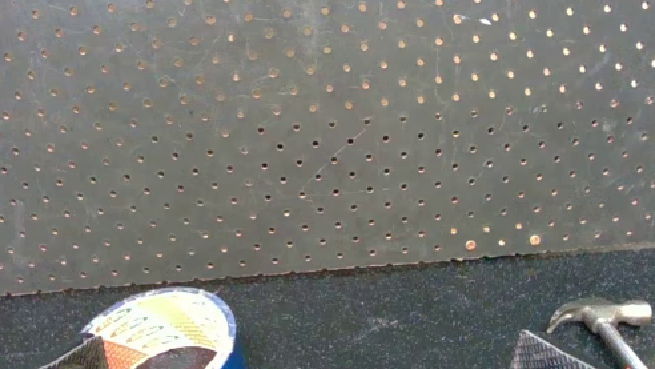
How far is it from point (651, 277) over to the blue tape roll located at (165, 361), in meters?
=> 0.354 m.
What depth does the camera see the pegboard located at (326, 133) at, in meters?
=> 0.317 m.
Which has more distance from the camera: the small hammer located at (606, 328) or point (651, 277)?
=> Point (651, 277).
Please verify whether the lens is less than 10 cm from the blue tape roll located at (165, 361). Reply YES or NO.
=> NO.
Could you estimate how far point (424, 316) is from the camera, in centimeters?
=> 30.4 cm.
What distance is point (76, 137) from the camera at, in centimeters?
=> 31.1 cm.
